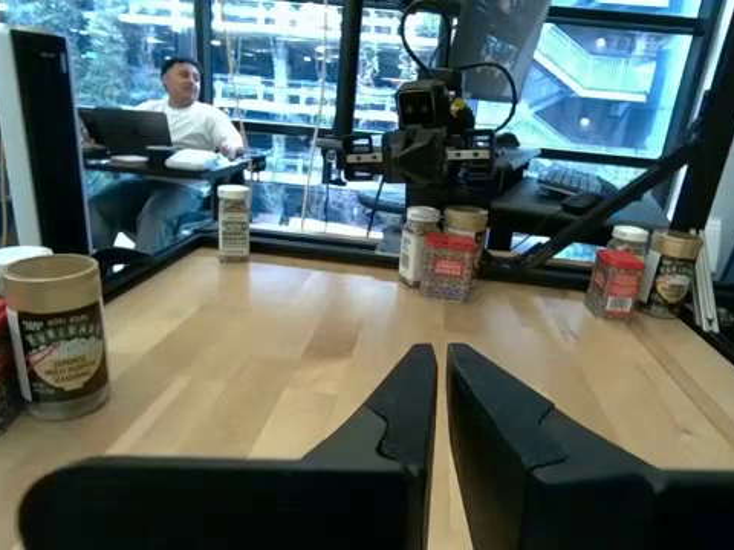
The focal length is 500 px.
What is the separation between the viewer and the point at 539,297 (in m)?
0.691

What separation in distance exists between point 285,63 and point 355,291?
292.4 centimetres

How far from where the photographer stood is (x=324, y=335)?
53.6 centimetres

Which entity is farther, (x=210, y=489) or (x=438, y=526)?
(x=438, y=526)

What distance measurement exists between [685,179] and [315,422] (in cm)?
59.7

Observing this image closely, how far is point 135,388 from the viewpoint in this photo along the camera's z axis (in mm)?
417

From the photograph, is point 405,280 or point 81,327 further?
point 405,280

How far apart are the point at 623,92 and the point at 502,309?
312.7 cm

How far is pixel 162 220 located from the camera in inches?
97.55

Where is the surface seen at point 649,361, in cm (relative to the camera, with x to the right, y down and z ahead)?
(30.8, 9.4, 52.9)

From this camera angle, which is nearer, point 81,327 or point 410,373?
point 410,373

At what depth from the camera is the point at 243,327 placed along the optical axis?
1.768 feet

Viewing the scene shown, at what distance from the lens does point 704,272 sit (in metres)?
0.642

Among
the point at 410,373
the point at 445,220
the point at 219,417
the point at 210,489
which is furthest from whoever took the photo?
the point at 445,220

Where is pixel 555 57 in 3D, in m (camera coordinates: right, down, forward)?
(1.200, -1.387, 3.119)

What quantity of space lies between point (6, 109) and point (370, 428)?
1463mm

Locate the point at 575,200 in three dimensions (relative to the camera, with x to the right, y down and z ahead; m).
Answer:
(0.418, -0.149, 0.982)

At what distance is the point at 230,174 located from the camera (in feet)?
7.216

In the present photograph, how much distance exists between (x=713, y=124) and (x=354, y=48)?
0.762 meters

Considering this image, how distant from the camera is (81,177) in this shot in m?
1.347

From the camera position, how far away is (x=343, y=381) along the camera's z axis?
1.480 ft

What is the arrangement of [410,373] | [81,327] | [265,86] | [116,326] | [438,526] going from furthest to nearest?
[265,86] > [116,326] > [81,327] > [438,526] > [410,373]

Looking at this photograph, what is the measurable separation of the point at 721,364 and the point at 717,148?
0.289 metres
